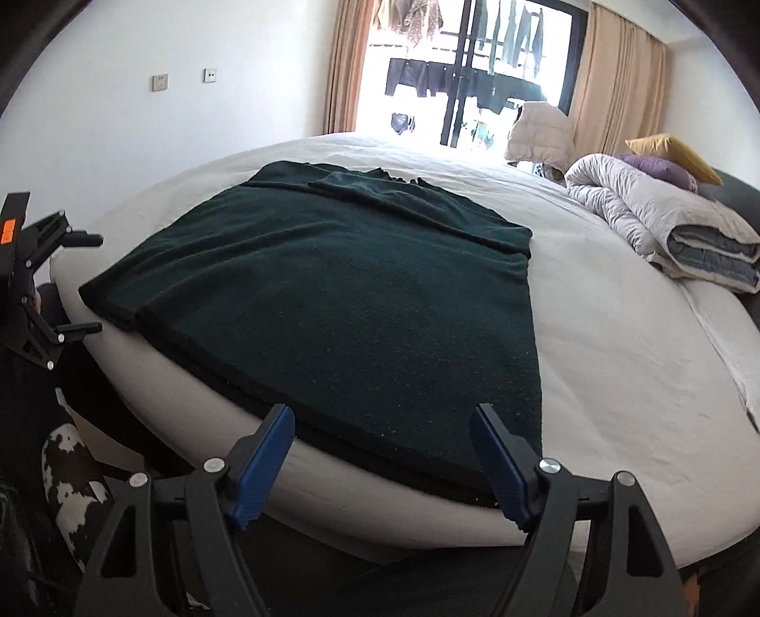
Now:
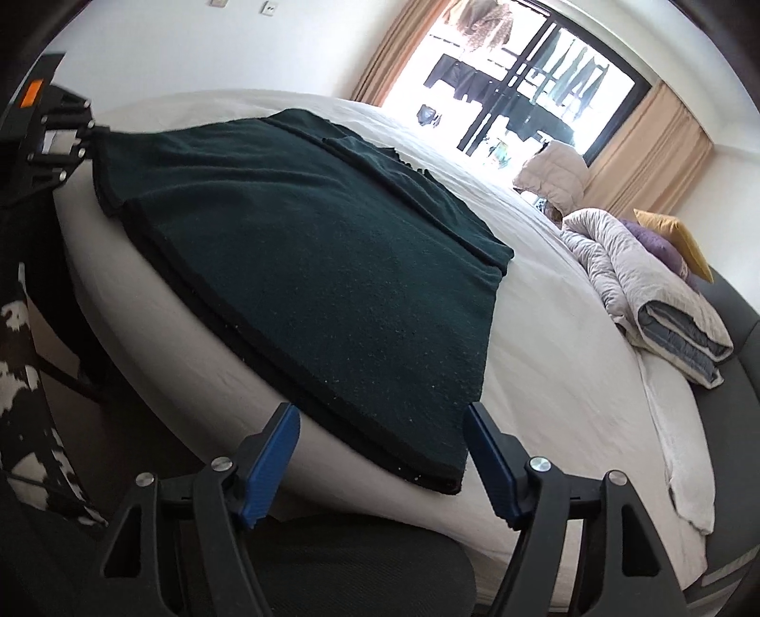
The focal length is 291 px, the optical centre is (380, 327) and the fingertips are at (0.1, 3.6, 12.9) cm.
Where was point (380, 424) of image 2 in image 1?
[447, 460]
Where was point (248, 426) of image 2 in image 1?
[317, 496]
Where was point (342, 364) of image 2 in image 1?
[394, 412]
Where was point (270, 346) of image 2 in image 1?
[319, 416]
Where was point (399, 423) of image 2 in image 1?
[467, 453]
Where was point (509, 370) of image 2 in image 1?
[564, 357]
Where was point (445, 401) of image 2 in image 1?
[507, 415]
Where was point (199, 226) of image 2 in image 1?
[215, 314]
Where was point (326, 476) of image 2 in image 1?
[404, 524]
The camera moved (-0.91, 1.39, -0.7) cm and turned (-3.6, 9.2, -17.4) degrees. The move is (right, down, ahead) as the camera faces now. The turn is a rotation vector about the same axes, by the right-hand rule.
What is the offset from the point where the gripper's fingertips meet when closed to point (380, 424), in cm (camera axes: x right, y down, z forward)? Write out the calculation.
Match in image 1: (447, 460)
Lens distortion: too large to triangulate
Depth by eye: about 16.5 cm
Right of the camera: about 0.0 cm
Down from the camera: about 5.7 cm
Offset = (right, down, depth) - fingertips = (0.0, 5.7, 16.5) - (0.1, 3.6, 12.9) = (-0.1, 2.1, 3.6) cm
Between the fingers? no
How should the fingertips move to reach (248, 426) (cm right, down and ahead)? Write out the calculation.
Match in image 1: (317, 496)
Lens distortion: large, but it has little effect on this depth
Corrected for the turn = (317, 496) rotated by (3.6, -9.2, 17.4) degrees = (222, 448)
Disparity in x = 222 - 248 = -26 px
Pixels from centre = 222 - 380 = -158 px
Depth = (focal length * move right - pixels from centre * move ahead) / disparity = (291 * (-0.91) - (-158) * (-0.7)) / (-26) = (-264.81 - 110.6) / (-26) = -375.41 / (-26) = 14.4 cm
Right of the camera: about -7.3 cm
Down from the camera: about 5.6 cm
Offset = (right, down, depth) - fingertips = (-7.3, 5.6, 14.4) - (0.1, 3.6, 12.9) = (-7.4, 2.0, 1.5) cm
Between the fingers? no
